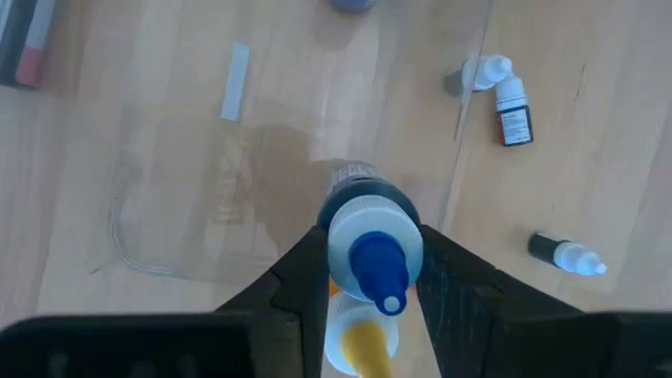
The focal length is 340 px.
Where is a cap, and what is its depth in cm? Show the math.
Location: (376, 253)
Edges: (359, 284), (405, 262)
Span in the image = √((405 - 359)² + (284 - 262)²) = 51 px
Physical span ≈ 1.2 cm
Distance from the camera = focal length × physical span / span in the image = 340 × 1.2 / 51 = 8.0 cm
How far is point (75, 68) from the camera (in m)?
0.186
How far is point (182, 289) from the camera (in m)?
0.206
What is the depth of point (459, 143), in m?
0.223
